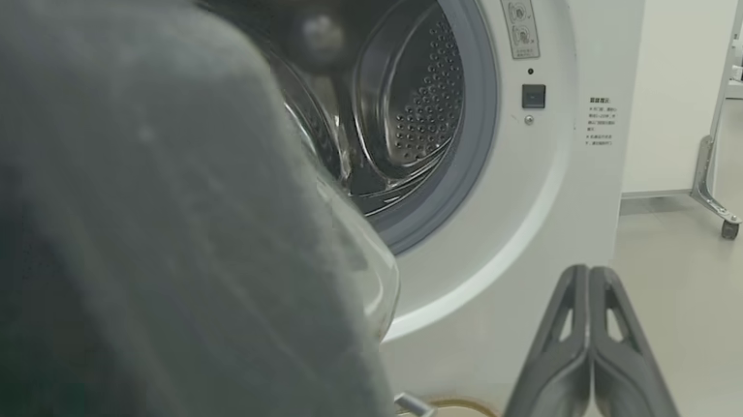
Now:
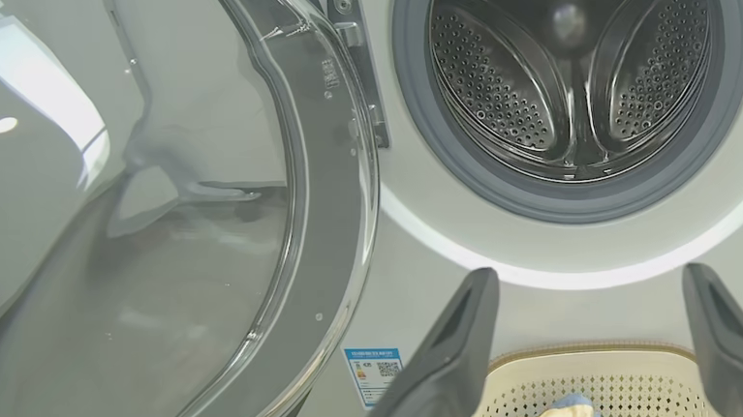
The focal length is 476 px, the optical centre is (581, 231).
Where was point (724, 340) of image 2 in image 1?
on the gripper
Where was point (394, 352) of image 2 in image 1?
out of view
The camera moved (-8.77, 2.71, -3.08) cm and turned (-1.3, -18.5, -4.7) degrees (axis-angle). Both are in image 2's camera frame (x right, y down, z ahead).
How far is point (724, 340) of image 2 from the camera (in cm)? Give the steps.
Same point in image 1: it moves with the camera, so can't triangulate
Estimated depth ≈ 8.6 cm
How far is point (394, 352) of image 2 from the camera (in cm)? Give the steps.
Same point in image 1: out of view, so can't triangulate
Estimated depth ≈ 57.5 cm
